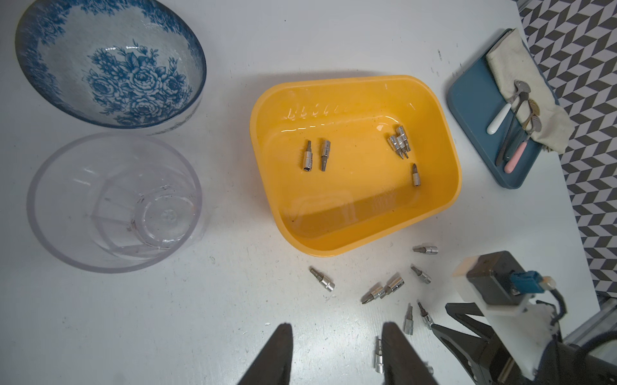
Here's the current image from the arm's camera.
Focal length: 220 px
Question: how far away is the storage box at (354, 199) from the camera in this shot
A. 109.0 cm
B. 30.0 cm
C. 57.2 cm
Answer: B

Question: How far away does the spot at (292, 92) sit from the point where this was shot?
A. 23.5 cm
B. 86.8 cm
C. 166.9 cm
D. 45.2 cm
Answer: A

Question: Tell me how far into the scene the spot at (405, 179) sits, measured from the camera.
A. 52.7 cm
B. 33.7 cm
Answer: B

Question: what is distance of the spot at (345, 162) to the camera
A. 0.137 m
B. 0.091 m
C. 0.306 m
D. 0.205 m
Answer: C

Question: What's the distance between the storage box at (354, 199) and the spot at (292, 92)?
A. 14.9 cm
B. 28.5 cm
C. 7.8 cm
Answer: A

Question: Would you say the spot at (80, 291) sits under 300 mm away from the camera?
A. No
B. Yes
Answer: B

